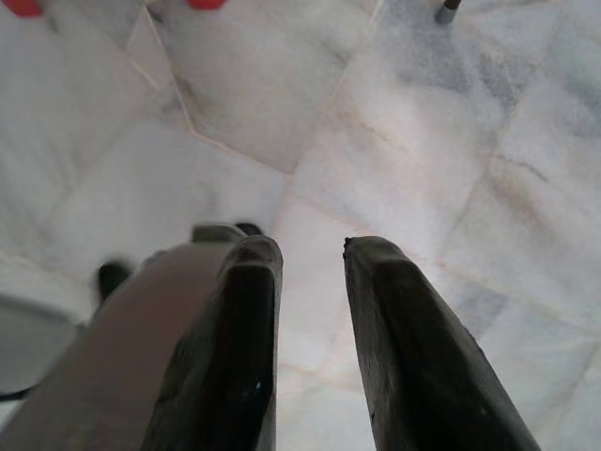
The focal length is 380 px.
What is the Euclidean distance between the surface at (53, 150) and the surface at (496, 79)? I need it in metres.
About 0.719m

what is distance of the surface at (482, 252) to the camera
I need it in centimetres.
About 63.8cm

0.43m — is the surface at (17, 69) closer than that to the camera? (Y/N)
N

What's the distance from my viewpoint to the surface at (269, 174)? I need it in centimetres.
About 61.3cm

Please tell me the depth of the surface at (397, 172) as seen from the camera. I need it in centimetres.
About 62.0cm

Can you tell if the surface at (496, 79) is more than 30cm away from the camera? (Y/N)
Y

